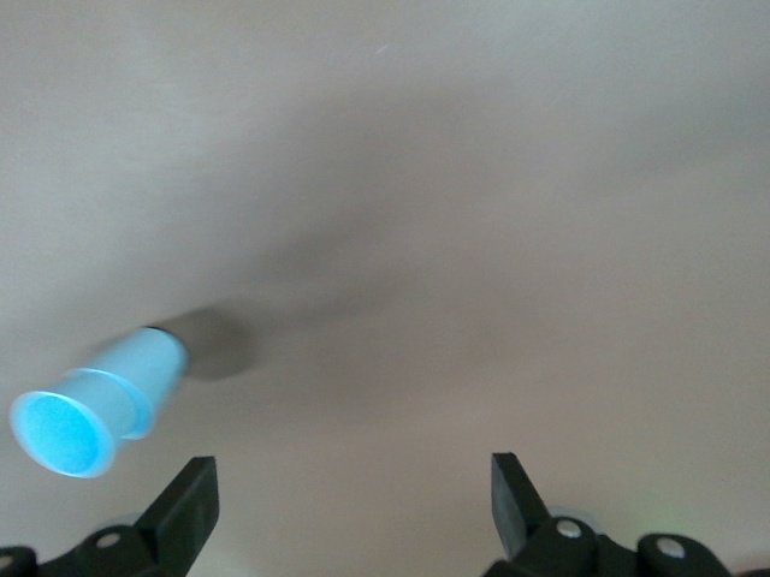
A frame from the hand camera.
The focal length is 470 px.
[request] Tell me how far into the scene the plain blue cup sits, measured from the camera. In cm, please.
[reply] 36.5
[request] Grasp planning: width of the plain blue cup (cm)?
[reply] 6.7
[request] What would the plain blue cup measure tip to tip (cm)?
[reply] 14.9
